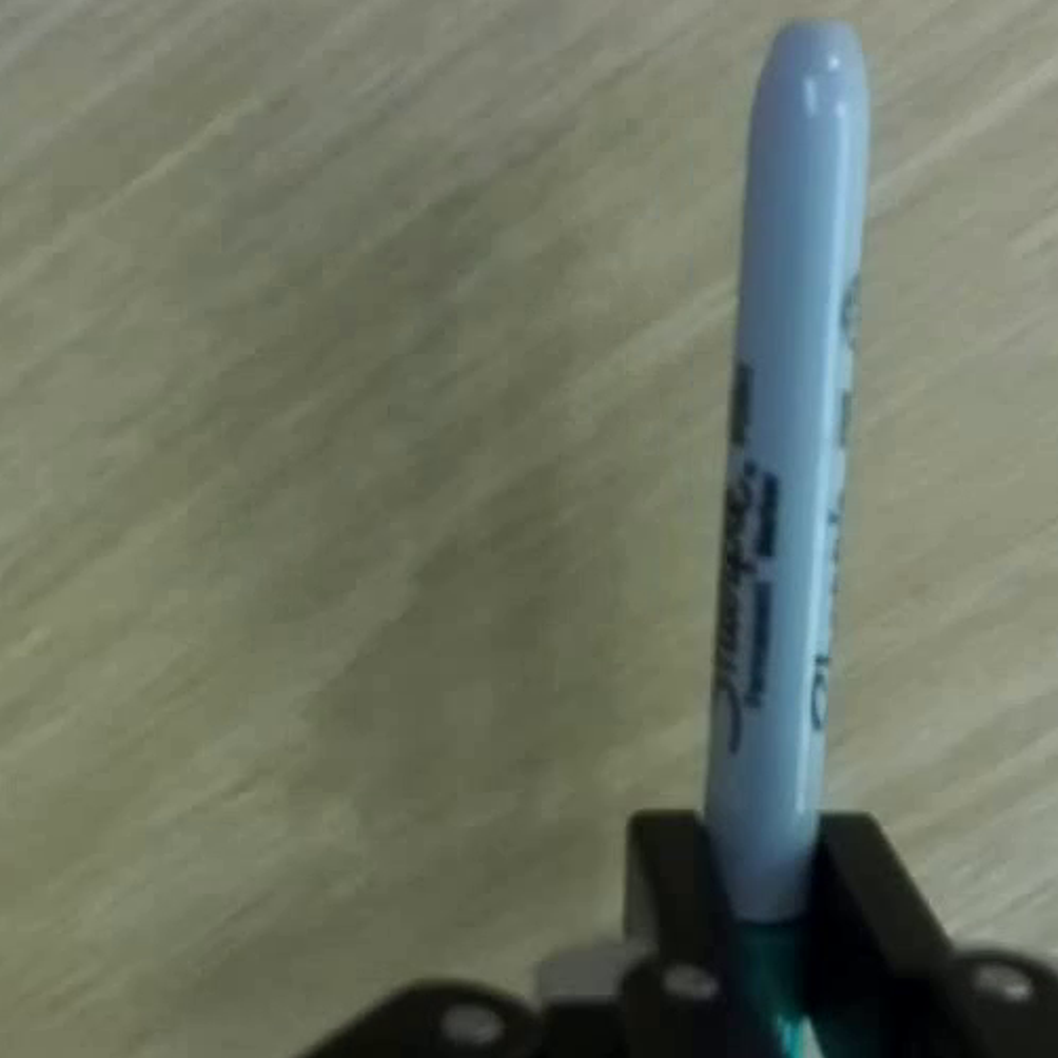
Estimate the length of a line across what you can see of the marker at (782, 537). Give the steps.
Actual span ≈ 1.1 cm
Edges: (722, 533), (838, 541)
Span in pixels = √((838 − 722)² + (541 − 533)²) = 116 px
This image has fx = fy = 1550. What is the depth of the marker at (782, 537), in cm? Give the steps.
Distance from the camera = focal length × actual span / span in pixels = 1550 × 1.1 / 116 = 14.7 cm
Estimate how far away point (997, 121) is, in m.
0.162
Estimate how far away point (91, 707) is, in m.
0.173
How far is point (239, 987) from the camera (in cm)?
18.7
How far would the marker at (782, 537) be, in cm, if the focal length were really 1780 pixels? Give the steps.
Distance from the camera = focal length × actual span / span in pixels = 1780 × 1.1 / 116 = 16.9 cm
